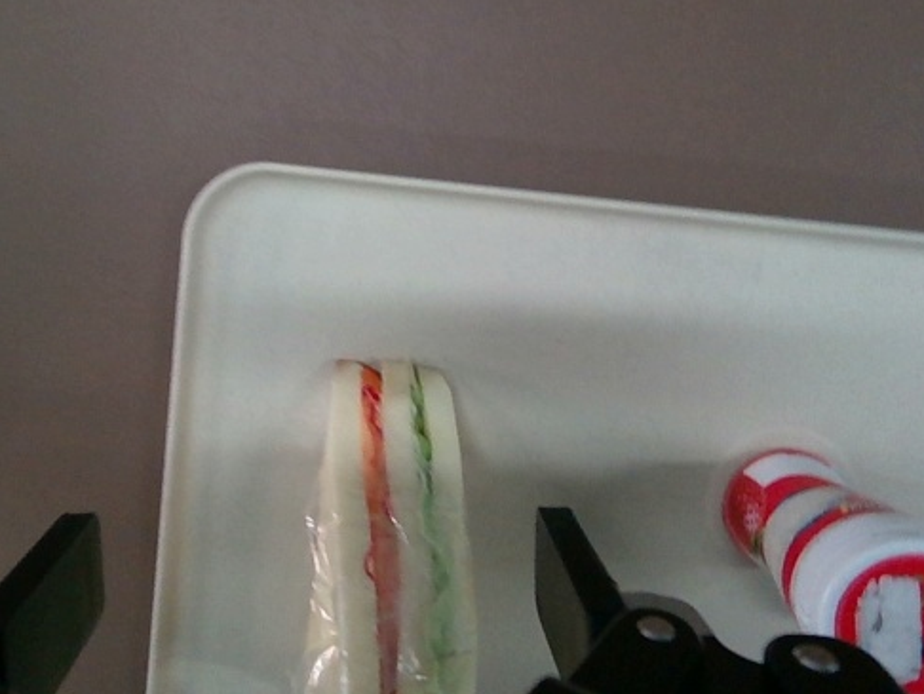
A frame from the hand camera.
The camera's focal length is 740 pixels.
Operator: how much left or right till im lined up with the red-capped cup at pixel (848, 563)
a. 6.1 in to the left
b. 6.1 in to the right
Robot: b
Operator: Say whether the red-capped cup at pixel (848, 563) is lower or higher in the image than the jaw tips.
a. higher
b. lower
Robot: b
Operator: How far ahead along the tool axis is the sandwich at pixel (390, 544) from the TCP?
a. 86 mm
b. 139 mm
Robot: a
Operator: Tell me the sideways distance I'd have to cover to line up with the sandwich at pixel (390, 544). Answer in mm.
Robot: 20 mm to the right
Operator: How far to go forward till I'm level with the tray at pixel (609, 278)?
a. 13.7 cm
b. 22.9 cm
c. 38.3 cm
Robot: a
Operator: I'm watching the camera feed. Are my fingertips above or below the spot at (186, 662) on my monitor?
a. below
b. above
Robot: b
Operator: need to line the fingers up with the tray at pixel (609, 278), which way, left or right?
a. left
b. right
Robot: b
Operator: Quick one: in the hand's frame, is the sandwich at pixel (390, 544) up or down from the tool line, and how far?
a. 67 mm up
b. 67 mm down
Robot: b
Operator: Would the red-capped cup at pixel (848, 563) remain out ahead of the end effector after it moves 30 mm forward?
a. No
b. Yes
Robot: b
